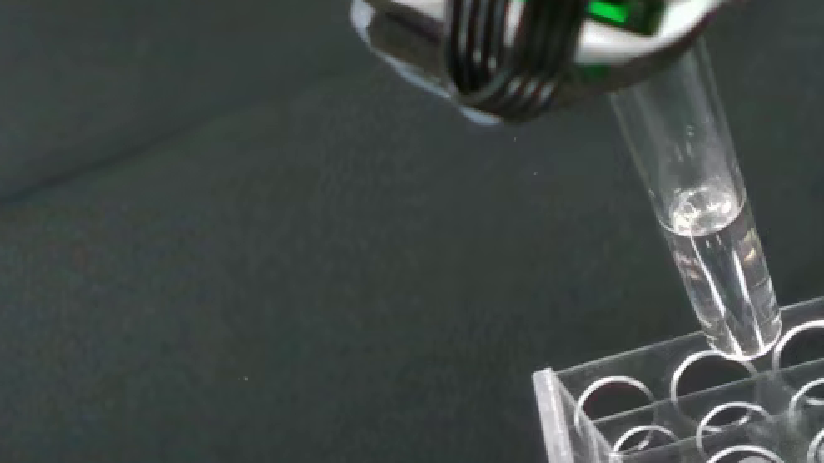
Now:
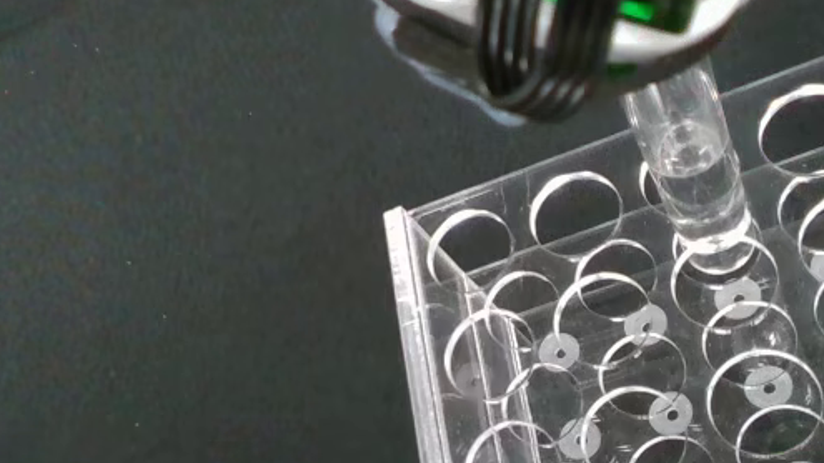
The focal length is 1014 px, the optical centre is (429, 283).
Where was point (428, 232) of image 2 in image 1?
[573, 394]
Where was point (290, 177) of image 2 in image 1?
[402, 307]
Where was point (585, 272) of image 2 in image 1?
[694, 421]
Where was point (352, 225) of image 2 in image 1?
[463, 355]
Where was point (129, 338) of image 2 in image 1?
[246, 451]
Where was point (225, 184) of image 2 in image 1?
[339, 309]
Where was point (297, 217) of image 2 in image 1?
[409, 345]
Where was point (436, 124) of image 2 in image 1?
[543, 267]
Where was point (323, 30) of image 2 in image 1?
[433, 171]
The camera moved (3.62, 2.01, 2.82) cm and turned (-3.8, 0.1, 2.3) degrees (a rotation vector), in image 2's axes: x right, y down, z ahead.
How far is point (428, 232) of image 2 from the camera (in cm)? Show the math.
Match in image 1: (573, 394)
Lens distortion: small
With the camera's turn undone = (573, 394) rotated by (3.8, -0.1, -2.3) degrees = (573, 321)
Disparity in x = 573 − 428 = 145 px
Pixels from centre = 573 − 429 = 144 px
Depth = (focal length × move right − pixels from centre × move ahead) ÷ disparity = (1014 × 3.62 − 144 × 2.82) ÷ 145 = (3670.68 − 406.08) ÷ 145 = 3264.6 ÷ 145 = 22.5 cm
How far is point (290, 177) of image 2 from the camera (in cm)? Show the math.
Match in image 1: (402, 307)
Lens distortion: small
With the camera's turn undone = (402, 307) rotated by (3.8, -0.1, -2.3) degrees = (400, 241)
Disparity in x = 400 − 290 = 110 px
Pixels from centre = 400 − 429 = -29 px
Depth = (focal length × move right − pixels from centre × move ahead) ÷ disparity = (1014 × 3.62 − (-29) × 2.82) ÷ 110 = (3670.68 − (-81.78)) ÷ 110 = 3752.46 ÷ 110 = 34.1 cm
